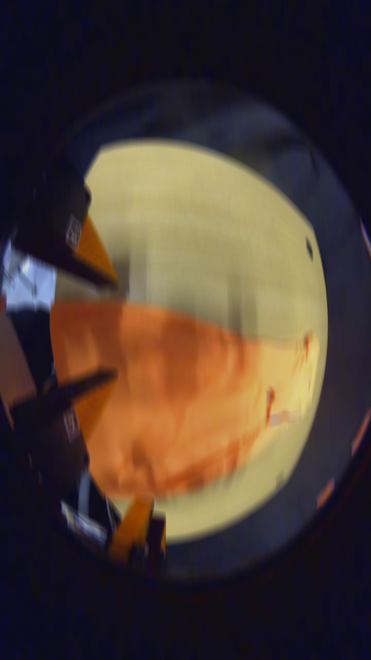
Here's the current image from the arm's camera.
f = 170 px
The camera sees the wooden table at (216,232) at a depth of 0.217 m.
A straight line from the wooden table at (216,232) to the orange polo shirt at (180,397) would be 0.243 m long.
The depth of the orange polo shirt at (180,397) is 0.192 m.
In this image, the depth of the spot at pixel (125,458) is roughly 0.171 m.
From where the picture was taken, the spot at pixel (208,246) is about 0.213 m away.
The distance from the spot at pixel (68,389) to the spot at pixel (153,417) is 0.136 m.
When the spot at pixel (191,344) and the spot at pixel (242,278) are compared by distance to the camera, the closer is the spot at pixel (191,344).
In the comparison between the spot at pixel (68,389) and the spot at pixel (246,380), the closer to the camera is the spot at pixel (68,389).
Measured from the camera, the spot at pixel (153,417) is 0.184 m away.
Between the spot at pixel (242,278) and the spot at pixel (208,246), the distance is 0.078 m.
